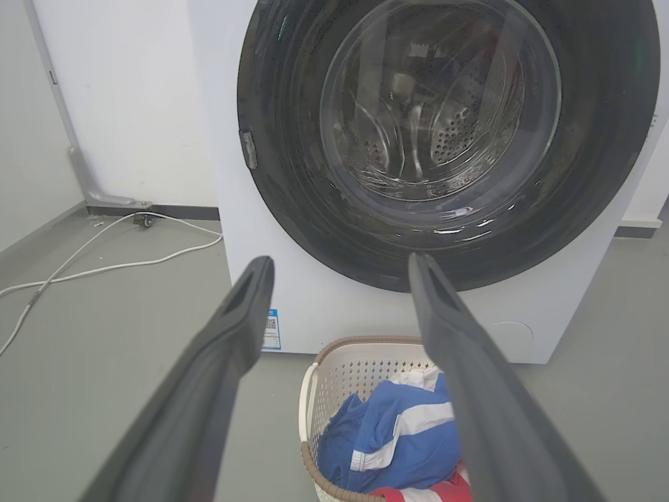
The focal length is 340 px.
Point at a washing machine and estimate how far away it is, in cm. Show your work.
Pixel: (432, 124)
Edges: (215, 181), (637, 181)
Size in the image = 637 - 215 = 422 px
Physical size ≈ 59.5 cm
Distance from the camera = focal length × physical size / size in the image = 340 × 59.5 / 422 = 47.9 cm
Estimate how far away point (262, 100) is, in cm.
40.1
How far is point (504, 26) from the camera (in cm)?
38.9
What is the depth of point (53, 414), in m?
0.581
